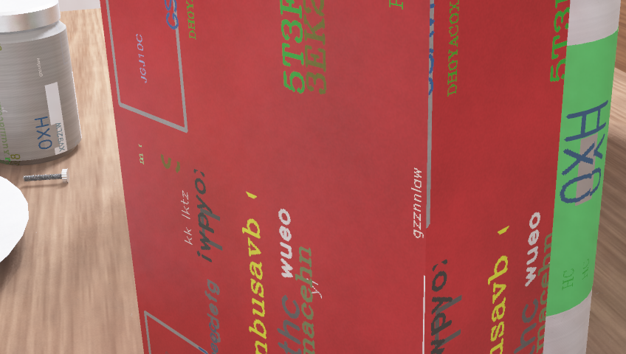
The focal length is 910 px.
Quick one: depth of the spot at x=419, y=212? Roughly 24.1 cm.
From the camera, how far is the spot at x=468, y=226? I'd say 25.4 cm.
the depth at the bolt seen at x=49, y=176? About 60.2 cm from the camera.
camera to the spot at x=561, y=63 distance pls 26.4 cm or so.
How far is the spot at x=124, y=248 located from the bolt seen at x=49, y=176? approx 11.7 cm
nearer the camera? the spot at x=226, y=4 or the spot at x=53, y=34 The spot at x=226, y=4 sits closer.
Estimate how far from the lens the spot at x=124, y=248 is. 51.6 cm.
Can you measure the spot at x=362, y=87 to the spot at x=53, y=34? That's roughly 42.4 cm.
